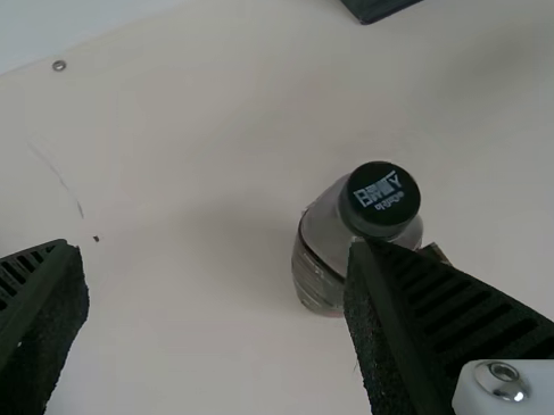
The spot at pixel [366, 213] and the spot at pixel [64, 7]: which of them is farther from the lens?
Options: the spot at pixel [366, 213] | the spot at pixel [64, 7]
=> the spot at pixel [64, 7]
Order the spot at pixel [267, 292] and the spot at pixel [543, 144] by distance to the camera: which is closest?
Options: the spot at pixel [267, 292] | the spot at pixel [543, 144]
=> the spot at pixel [267, 292]
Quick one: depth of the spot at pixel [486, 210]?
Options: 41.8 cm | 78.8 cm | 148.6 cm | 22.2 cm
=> 41.8 cm
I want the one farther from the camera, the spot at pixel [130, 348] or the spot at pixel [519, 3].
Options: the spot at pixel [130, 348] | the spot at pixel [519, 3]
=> the spot at pixel [519, 3]
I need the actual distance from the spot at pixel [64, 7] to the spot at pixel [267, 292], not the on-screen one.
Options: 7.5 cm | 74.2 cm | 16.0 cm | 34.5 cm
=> 34.5 cm
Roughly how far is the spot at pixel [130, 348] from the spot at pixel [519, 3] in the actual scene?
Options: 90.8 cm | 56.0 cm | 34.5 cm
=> 56.0 cm
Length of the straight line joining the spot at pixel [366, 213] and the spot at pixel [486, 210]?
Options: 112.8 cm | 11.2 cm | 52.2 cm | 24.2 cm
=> 24.2 cm
